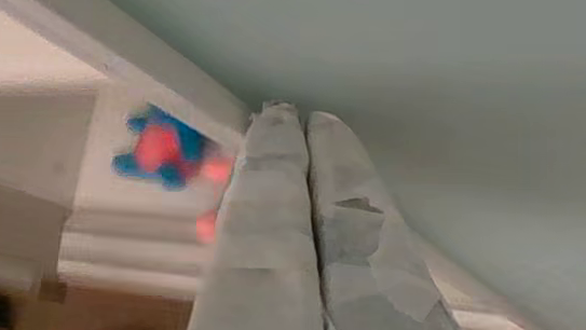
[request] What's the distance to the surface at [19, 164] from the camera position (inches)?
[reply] approximately 35.0 in
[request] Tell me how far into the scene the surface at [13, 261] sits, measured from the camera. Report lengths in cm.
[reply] approximately 91.9 cm
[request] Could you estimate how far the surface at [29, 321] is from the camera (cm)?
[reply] approximately 106.4 cm
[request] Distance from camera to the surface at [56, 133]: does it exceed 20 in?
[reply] yes
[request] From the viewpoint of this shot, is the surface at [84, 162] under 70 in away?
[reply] yes
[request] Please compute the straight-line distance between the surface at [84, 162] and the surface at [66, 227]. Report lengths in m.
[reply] approximately 0.098 m
